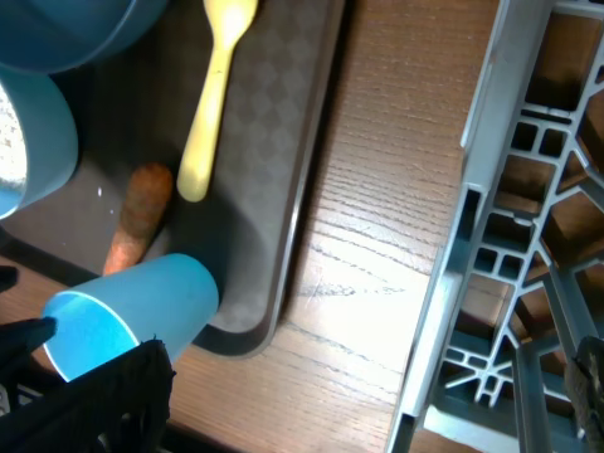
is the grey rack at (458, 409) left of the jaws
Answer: No
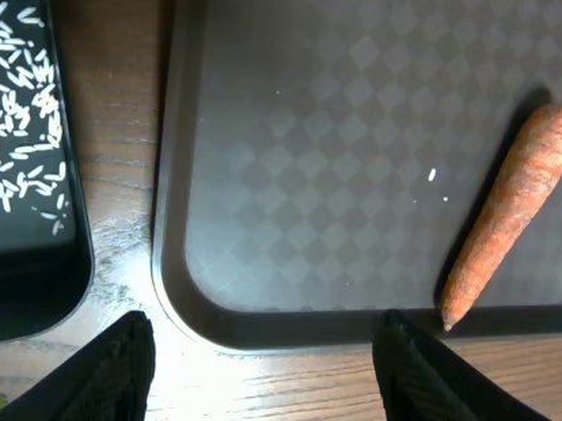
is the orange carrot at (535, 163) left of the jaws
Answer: No
